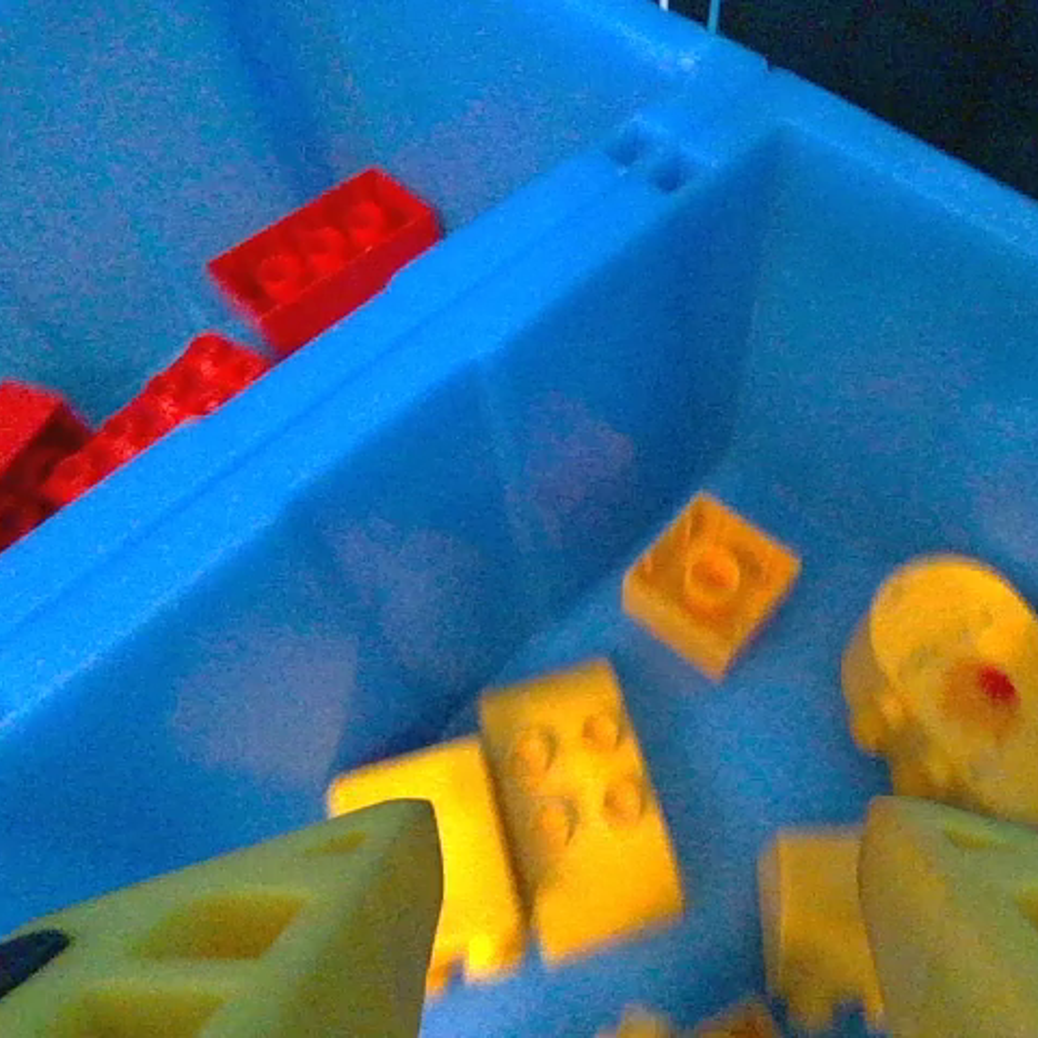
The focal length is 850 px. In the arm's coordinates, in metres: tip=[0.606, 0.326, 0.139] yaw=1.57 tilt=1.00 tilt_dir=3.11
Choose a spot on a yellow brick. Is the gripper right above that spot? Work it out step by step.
Yellow brick: at (580, 812)
Spot straight below the gripper: (631, 929)
Gap right in the image ≈ -0.010 m
Gap up in the image ≈ 0.022 m
Image right, in the arm's axes = (cos(yaw), sin(yaw)) = (cos(1.57), sin(1.57)) = (0.001, 1.000)
Image up, in the arm's axes = (-sin(yaw), cos(yaw)) = (-1.000, 0.001)
Move = gap right * image right + gap up * image up = -0.010 * (0.001, 1.000) + 0.022 * (-1.000, 0.001) = (-0.022, -0.010) m
Goal = tip + move = (0.606, 0.326) + (-0.022, -0.010) = (0.584, 0.316) m
Length of the move = sqrt((-0.022)^2 + (-0.010)^2) = 0.024 m
Lined up (within 0.02 m)? 0.024 >= 0.02, so no
